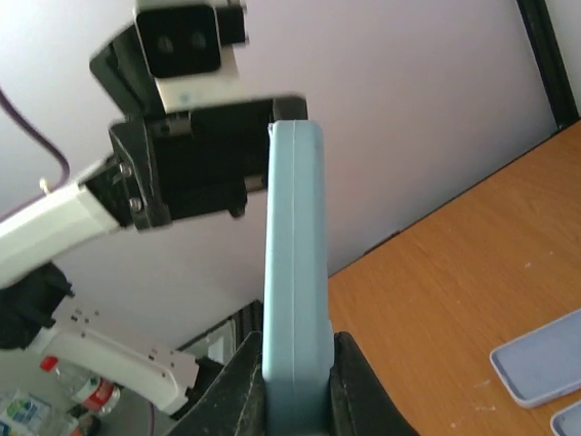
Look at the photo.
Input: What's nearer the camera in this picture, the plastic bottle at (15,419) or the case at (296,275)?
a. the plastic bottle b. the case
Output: b
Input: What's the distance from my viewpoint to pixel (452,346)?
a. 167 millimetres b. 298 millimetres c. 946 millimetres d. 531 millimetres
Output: d
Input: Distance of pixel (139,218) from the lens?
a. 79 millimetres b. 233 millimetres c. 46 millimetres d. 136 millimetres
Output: b
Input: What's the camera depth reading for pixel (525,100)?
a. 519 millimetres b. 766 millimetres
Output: b
